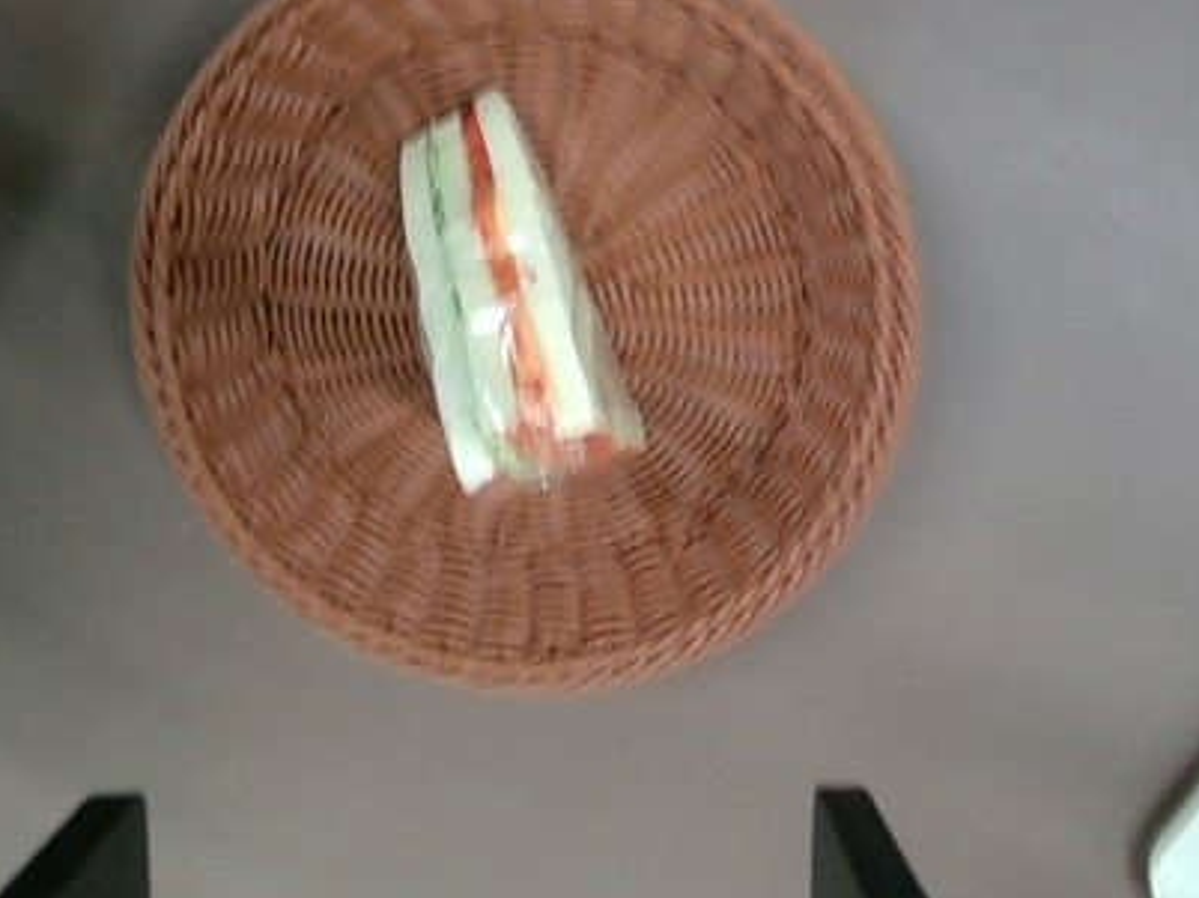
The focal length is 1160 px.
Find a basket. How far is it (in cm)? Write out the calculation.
Pixel: (756, 481)
Endpoints: (132, 301), (917, 301)
Apparent size = 917 - 132 = 785 px
Real size ≈ 29.2 cm
Distance from the camera = focal length × real size / apparent size = 1160 × 29.2 / 785 = 43.1 cm
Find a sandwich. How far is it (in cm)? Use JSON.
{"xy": [511, 302], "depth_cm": 38.1}
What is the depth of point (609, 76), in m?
0.447
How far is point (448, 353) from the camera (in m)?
0.392
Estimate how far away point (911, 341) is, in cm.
43.0
